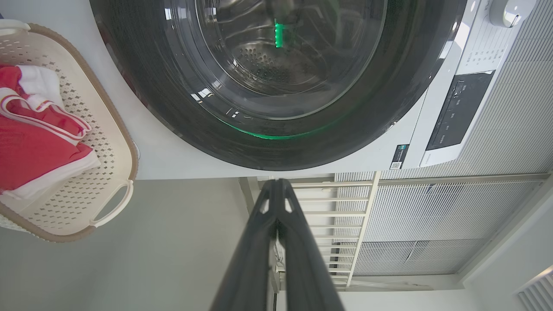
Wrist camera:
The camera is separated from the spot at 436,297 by 88.0 inches.
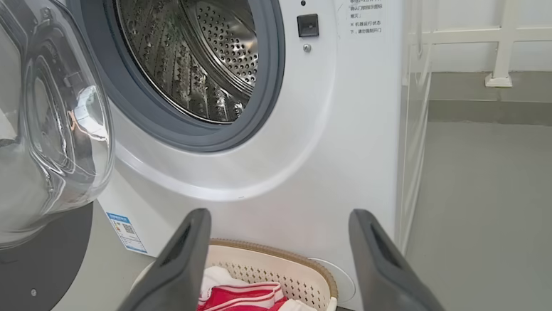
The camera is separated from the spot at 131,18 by 24.5 inches.
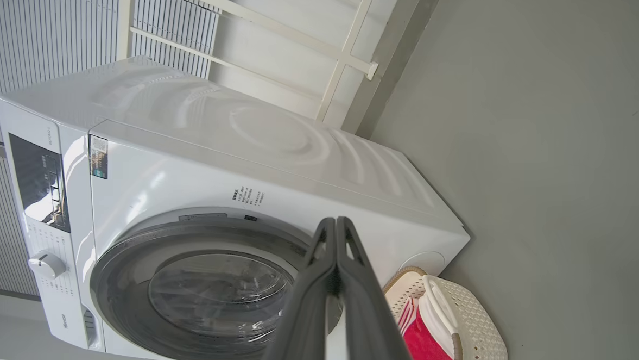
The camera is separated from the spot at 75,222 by 16.8 inches.
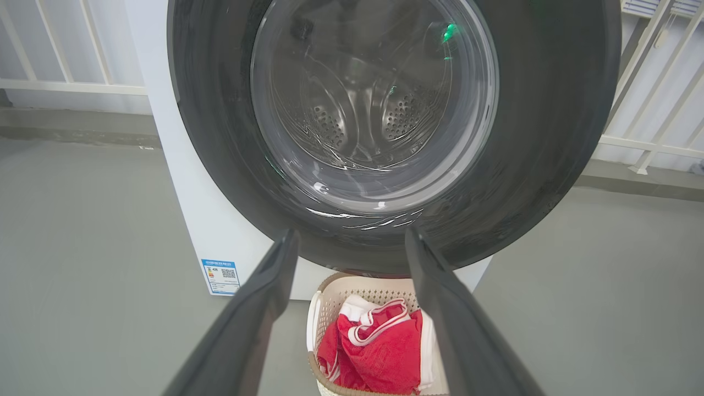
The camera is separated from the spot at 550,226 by 43.4 inches.
